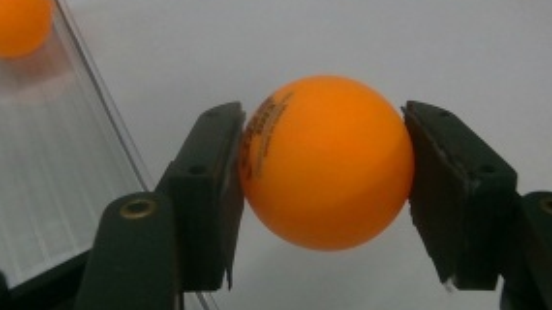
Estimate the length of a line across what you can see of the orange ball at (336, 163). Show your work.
Real span ≈ 3.4 cm
Edges: (241, 163), (413, 163)
Span in pixels = 413 - 241 = 172 px
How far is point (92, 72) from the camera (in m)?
0.209
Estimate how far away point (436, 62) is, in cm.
25.7
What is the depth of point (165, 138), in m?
0.200
